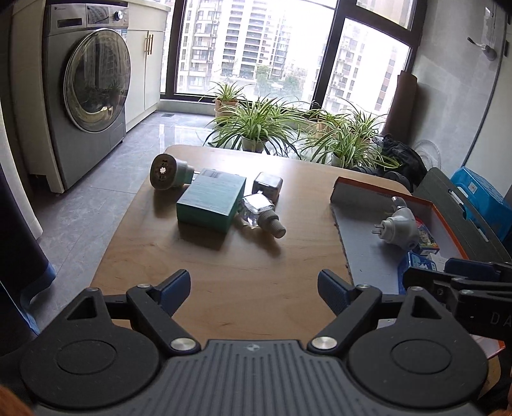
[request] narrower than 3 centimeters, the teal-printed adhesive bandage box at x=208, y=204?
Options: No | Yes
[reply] No
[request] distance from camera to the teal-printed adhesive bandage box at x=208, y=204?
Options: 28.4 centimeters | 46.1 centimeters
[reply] 28.4 centimeters
